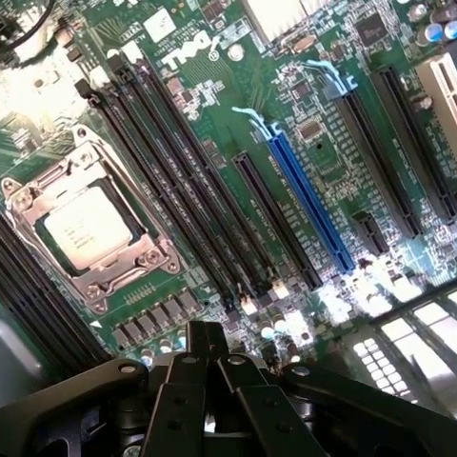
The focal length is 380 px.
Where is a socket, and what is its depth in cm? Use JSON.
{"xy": [92, 225], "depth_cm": 21.8}
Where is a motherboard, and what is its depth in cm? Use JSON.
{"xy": [319, 143], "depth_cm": 20.3}
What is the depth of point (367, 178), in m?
0.21
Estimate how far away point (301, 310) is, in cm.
23.3
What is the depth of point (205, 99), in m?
0.20
